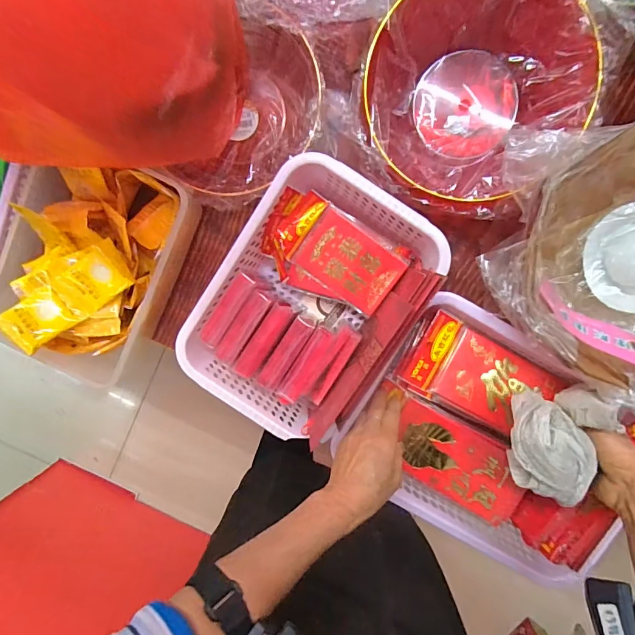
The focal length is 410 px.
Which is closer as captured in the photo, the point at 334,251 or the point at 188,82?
the point at 188,82

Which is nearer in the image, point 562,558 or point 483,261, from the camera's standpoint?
point 483,261

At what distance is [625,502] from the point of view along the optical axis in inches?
14.99

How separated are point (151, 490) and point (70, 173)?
0.972 metres

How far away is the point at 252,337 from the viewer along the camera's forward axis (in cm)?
48.9

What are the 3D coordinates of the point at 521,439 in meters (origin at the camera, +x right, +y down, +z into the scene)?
(0.196, 0.116, 0.385)

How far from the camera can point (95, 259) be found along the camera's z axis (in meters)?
0.480

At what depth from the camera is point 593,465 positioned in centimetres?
40.5

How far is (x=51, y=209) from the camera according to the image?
1.575ft

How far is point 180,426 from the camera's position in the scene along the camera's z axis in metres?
1.129

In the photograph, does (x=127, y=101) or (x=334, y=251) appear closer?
(x=127, y=101)

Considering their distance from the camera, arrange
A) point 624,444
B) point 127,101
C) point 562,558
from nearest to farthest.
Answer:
point 127,101 → point 624,444 → point 562,558

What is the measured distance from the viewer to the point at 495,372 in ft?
1.570

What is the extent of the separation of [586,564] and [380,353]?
35.7 centimetres

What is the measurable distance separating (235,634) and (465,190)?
0.460m

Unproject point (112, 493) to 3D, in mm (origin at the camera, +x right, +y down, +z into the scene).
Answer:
(-596, 513, 1193)

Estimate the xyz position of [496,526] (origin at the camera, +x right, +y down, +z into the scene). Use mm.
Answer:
(232, 271, 523)

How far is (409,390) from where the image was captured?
480 mm

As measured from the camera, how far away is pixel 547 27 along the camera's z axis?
0.418m

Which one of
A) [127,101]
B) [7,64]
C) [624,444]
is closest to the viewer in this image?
[7,64]

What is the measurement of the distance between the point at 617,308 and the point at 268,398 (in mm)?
420

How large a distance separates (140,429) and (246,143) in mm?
918

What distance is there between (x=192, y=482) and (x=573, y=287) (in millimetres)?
1058
